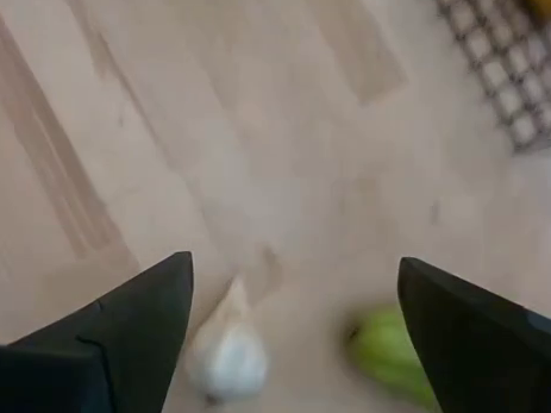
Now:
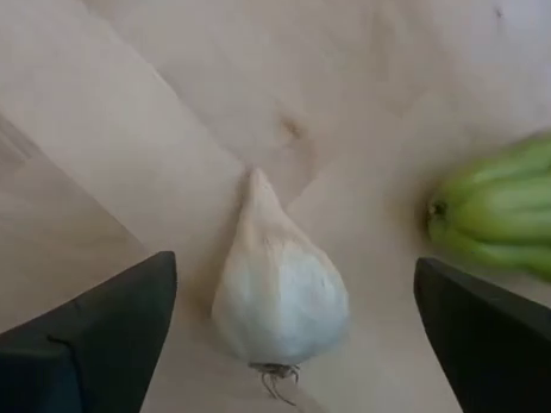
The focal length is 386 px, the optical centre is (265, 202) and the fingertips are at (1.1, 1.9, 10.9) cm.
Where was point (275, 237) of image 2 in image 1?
[232, 317]
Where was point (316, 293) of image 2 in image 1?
[242, 357]
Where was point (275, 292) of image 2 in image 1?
[219, 348]
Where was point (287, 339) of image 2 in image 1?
[217, 380]
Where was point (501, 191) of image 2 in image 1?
[394, 332]
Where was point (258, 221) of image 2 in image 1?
[229, 307]
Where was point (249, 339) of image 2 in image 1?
[201, 375]
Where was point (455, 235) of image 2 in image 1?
[363, 354]
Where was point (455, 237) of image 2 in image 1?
[359, 355]
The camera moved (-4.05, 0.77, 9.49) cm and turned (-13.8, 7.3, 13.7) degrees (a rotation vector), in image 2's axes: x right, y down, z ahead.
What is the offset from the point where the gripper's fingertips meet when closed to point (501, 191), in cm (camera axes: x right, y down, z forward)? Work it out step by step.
In image 1: (394, 332)
Lens distortion: small
Corrected for the turn = (394, 332) rotated by (13.8, -7.3, -13.7) degrees = (352, 207)
Shift in x = 352 − 501 = -149 px
Pixels from centre = 352 − 265 = 87 px
Depth = (focal length × move right − pixels from centre × move ahead) ÷ shift = (386 × (-4.05) − 87 × 9.49) ÷ (-149) = (-1563.3 − 825.63) ÷ (-149) = -2388.93 ÷ (-149) = 16.0 cm
Right of the camera = (x − centre x) × depth ÷ focal length = (501 − 265) × 16.0 ÷ 386 = 9.8 cm
Down from the camera = (y − centre y) × depth ÷ focal length = (191 − 202) × 16.0 ÷ 386 = -0.5 cm
From the fingertips = (right, down, depth) − fingertips = (9.8, -0.5, 16.0) − (1.1, 1.9, 10.9) = (8.7, -2.4, 5.1) cm
Is that point where the fingertips would close? no
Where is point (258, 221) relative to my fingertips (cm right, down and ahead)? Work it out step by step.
In image 1: (229, 307)
Lens distortion: small
Corrected for the turn = (229, 307) rotated by (13.8, -7.3, -13.7) degrees = (196, 224)
Shift in x = 196 − 258 = -62 px
Pixels from centre = 196 − 265 = -69 px
Depth = (focal length × move right − pixels from centre × move ahead) ÷ shift = (386 × (-4.05) − (-69) × 9.49) ÷ (-62) = (-1563.3 − (-654.81)) ÷ (-62) = -908.49 ÷ (-62) = 14.7 cm
Right of the camera = (x − centre x) × depth ÷ focal length = (258 − 265) × 14.7 ÷ 386 = -0.3 cm
Down from the camera = (y − centre y) × depth ÷ focal length = (221 − 202) × 14.7 ÷ 386 = 0.7 cm
From the fingertips = (right, down, depth) − fingertips = (-0.3, 0.7, 14.7) − (1.1, 1.9, 10.9) = (-1.4, -1.2, 3.8) cm
Is that point where the fingertips would close? no
